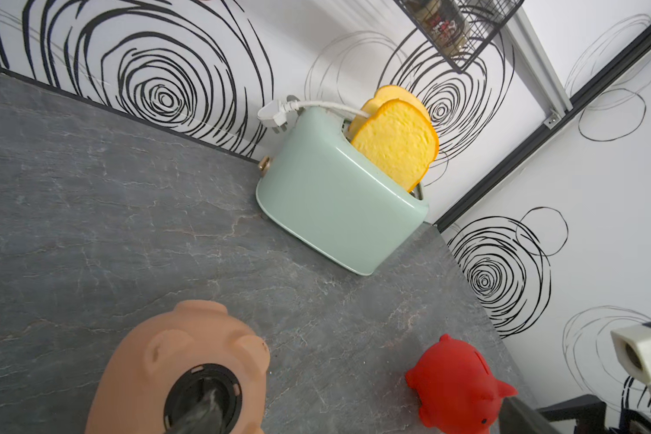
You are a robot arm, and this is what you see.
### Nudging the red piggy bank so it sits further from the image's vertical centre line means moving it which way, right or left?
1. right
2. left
1

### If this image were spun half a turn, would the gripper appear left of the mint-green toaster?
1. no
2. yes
2

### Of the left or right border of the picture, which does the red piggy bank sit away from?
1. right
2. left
2

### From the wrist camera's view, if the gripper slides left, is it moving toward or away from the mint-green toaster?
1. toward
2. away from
1

